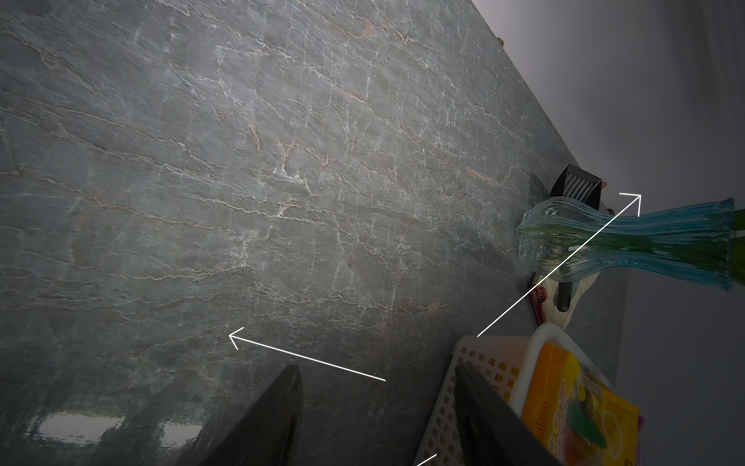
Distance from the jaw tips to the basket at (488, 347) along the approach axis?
5.0 inches
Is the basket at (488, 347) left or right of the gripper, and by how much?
right 4.6 inches
